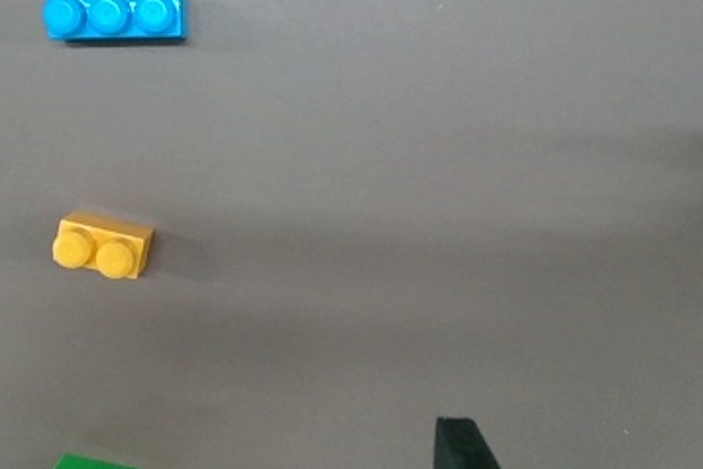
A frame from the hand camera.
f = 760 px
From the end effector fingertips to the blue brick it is 40 cm.
